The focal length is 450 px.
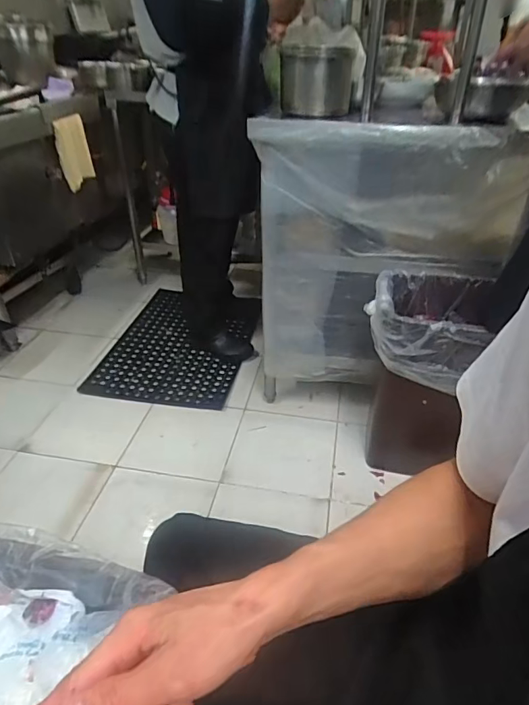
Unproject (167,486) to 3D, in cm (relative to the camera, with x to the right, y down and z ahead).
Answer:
(-25.9, 35.8, 121.2)

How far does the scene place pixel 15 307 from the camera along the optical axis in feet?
5.953

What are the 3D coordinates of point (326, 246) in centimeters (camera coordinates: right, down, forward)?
(15.8, -27.0, 115.4)

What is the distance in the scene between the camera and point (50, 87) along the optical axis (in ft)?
5.141

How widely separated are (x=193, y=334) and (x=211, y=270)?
0.857ft

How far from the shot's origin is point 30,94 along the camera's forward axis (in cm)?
138.4

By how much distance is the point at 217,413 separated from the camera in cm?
145.4

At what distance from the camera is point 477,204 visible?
3.267 feet

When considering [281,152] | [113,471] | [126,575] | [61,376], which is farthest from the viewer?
[61,376]

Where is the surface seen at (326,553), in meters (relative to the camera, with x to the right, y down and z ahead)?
(0.045, 0.146, 0.324)

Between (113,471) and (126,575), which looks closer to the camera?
(126,575)

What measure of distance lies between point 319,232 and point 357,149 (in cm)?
22.3

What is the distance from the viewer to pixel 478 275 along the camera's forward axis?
1.116 metres

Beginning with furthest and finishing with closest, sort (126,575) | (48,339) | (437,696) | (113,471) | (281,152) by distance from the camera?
(48,339), (113,471), (281,152), (126,575), (437,696)

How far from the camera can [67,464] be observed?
50.09 inches

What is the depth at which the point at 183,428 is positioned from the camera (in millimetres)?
1404

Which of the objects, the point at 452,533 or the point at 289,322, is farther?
the point at 289,322

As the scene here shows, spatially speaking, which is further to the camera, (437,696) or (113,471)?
(113,471)

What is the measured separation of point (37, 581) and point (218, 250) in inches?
50.65

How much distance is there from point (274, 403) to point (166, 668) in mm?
1235

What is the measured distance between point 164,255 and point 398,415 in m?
1.427

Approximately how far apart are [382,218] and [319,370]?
18.99 inches

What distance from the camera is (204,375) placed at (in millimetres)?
1599
